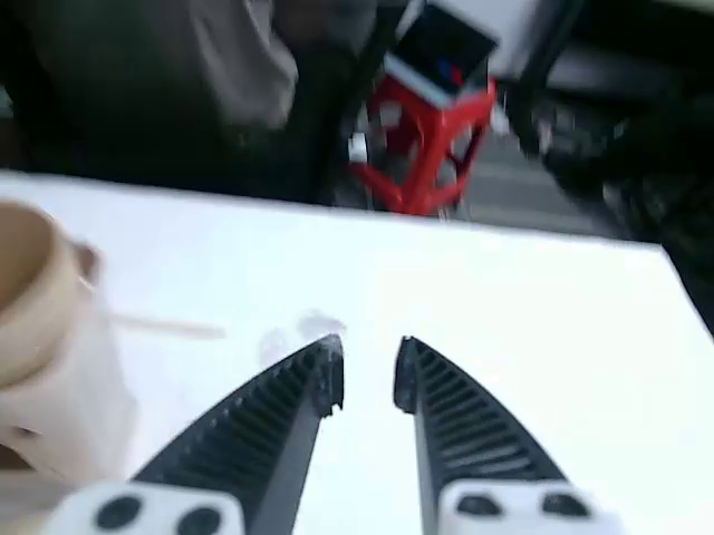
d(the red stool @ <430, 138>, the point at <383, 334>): 78.3 centimeters
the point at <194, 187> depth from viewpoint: 69.4 centimeters
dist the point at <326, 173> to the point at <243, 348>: 35.1 centimeters
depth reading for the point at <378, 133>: 139.6 centimeters
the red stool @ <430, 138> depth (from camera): 113.0 centimeters
